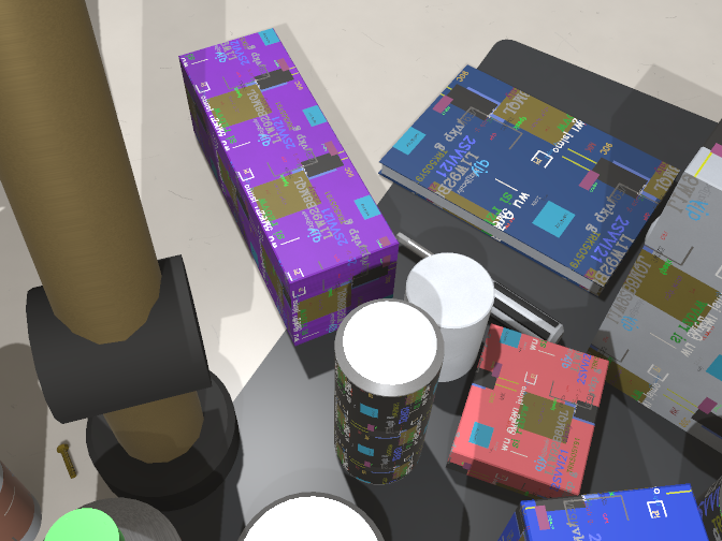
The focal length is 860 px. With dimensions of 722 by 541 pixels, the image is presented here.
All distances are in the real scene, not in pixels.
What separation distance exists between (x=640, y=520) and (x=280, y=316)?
0.320m

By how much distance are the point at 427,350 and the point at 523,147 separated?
27.6 centimetres

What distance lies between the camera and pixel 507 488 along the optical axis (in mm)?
512

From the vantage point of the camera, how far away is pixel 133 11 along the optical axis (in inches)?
28.76

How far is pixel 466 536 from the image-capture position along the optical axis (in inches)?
19.61

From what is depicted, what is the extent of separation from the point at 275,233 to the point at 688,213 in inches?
9.02

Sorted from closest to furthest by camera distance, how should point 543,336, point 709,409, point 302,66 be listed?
point 709,409 → point 543,336 → point 302,66

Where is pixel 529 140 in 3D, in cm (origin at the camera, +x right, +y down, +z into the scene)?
(12.5, -9.7, 64.2)

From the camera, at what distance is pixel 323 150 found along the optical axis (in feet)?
1.796

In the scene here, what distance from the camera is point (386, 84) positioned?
692 mm

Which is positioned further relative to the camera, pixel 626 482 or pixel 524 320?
pixel 524 320

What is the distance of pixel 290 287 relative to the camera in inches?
19.60

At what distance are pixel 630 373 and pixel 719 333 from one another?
0.084 metres

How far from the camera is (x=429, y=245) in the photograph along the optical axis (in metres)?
0.606

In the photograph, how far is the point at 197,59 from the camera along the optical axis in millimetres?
588

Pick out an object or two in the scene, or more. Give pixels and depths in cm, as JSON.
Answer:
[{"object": "cylinder", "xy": [453, 306], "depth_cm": 49.6}, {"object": "box", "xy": [288, 184], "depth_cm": 53.2}, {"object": "book", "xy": [531, 177], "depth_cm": 62.3}]

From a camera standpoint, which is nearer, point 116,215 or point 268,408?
point 116,215

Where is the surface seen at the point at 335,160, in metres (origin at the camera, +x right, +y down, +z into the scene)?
(-0.016, -0.069, 0.543)
